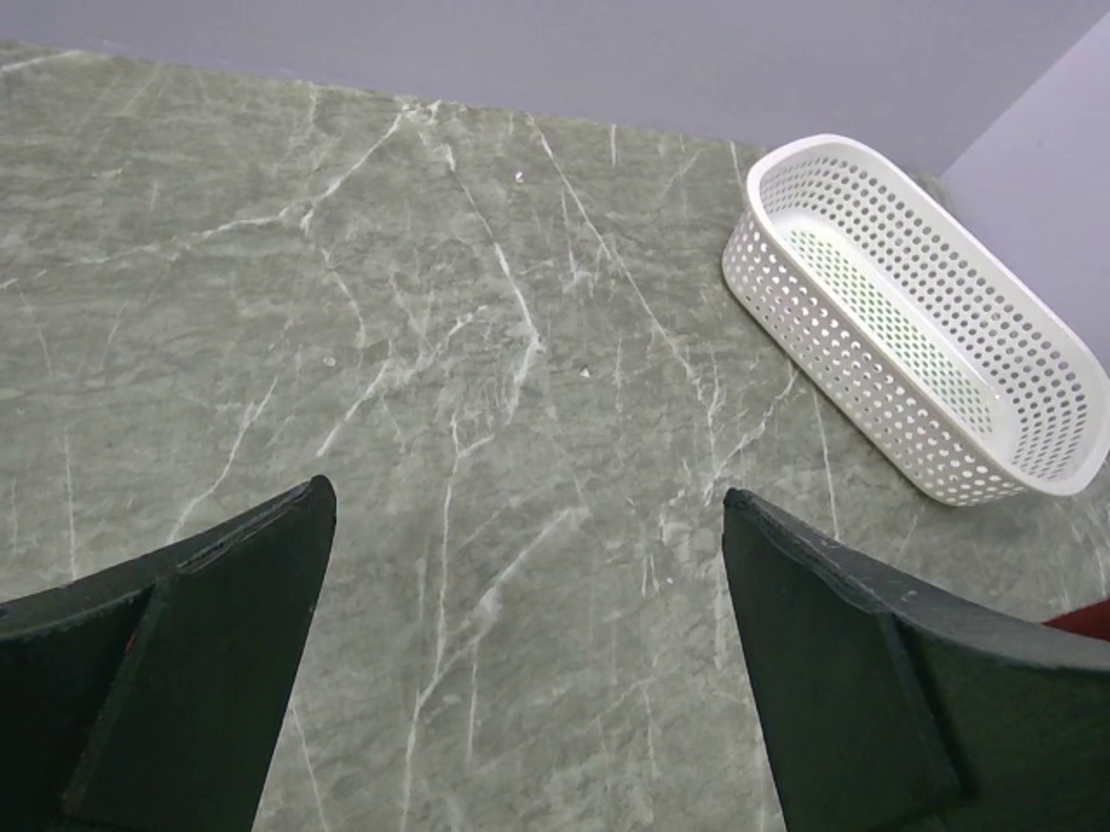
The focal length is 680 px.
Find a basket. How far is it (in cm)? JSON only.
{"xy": [914, 330], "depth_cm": 67.5}
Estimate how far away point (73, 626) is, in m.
0.07
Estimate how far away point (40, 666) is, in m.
0.07
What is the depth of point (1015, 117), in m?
0.81
